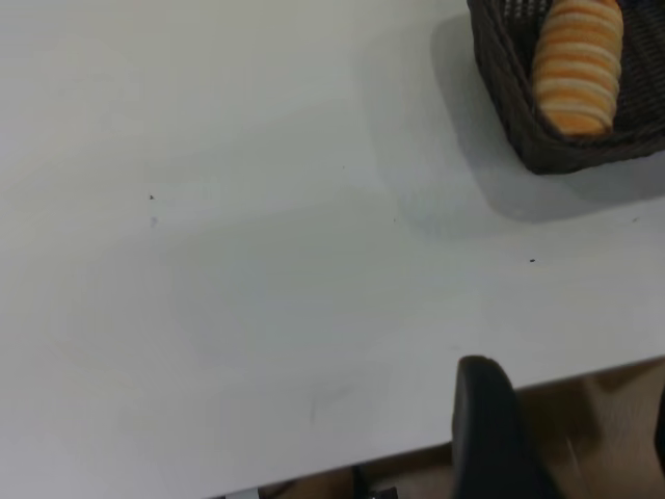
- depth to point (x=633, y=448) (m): 1.258
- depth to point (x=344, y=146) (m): 0.518
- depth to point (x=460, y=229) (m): 0.490
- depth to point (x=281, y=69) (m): 0.546
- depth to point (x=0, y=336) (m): 0.469
